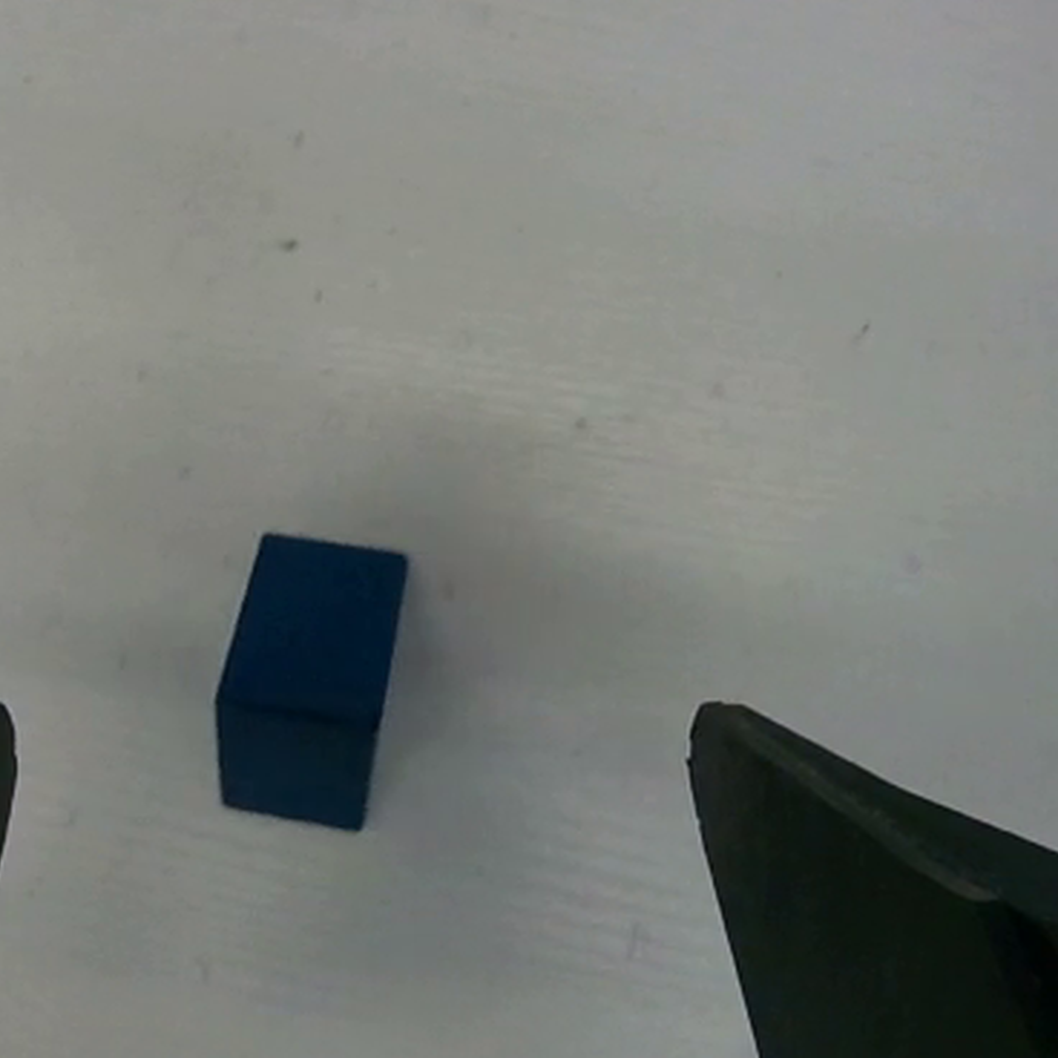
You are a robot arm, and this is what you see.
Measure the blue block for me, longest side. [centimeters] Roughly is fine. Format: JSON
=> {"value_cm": 5}
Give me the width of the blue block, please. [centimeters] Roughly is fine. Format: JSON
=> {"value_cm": 3}
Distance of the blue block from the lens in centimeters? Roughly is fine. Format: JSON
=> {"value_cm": 20}
